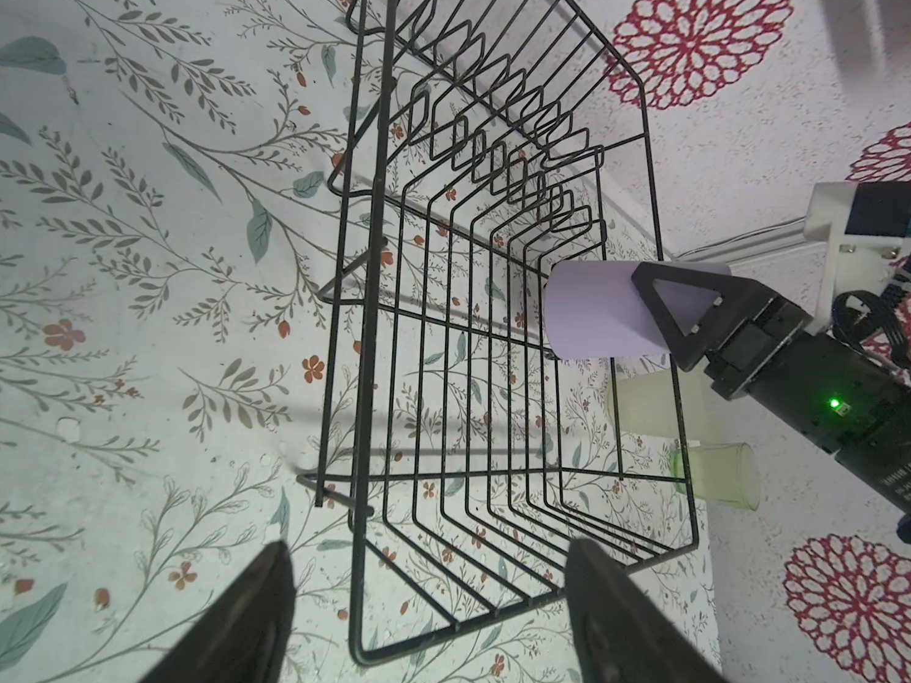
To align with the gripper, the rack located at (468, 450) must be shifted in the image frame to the left.
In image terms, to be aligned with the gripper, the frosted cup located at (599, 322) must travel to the left.
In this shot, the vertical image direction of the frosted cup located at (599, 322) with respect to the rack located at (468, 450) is up.
